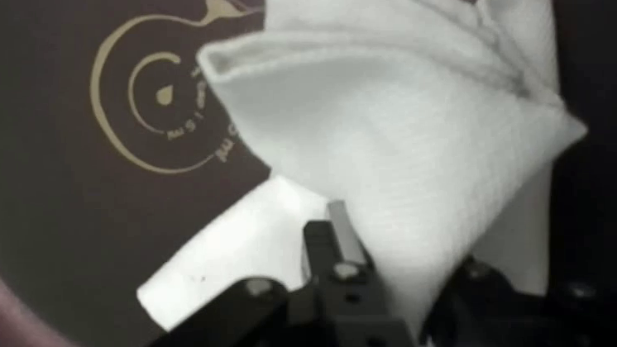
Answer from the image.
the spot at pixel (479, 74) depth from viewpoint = 14 centimetres
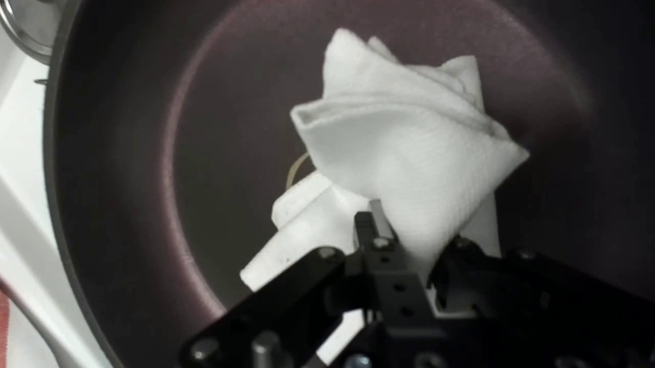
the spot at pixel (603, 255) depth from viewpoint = 17 centimetres
